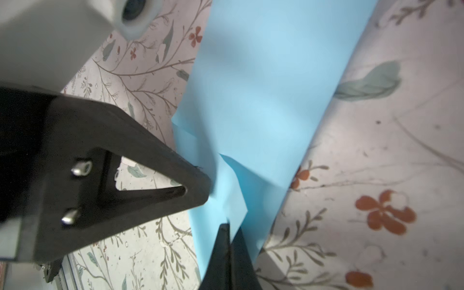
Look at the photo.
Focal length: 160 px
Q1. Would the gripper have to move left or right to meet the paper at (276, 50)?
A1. right

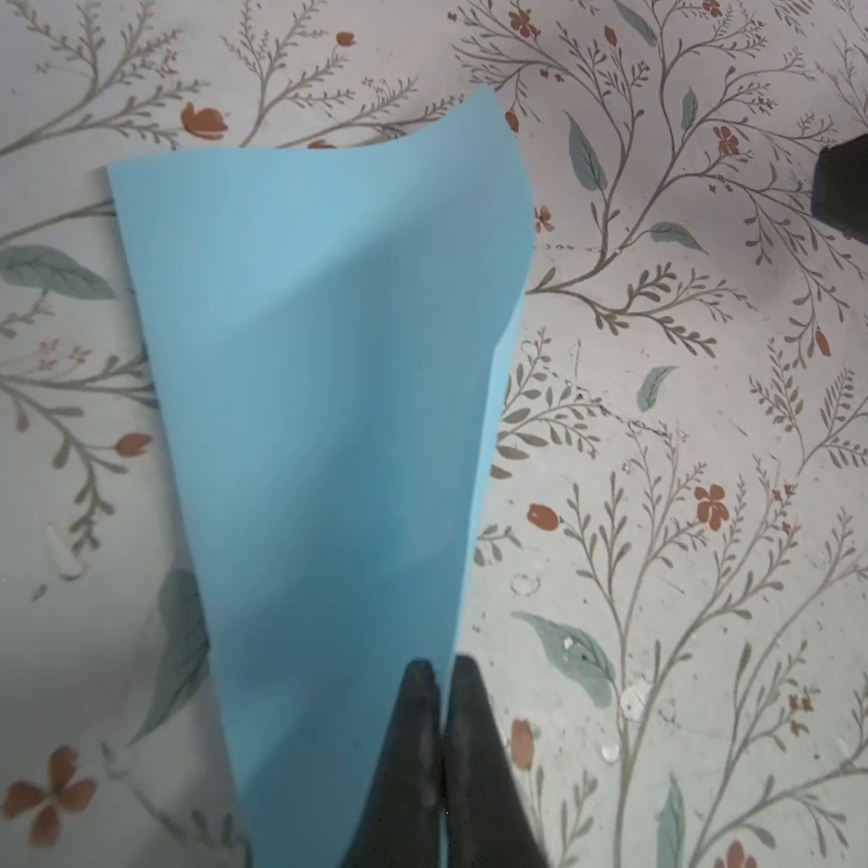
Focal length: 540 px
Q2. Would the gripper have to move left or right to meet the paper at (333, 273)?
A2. left

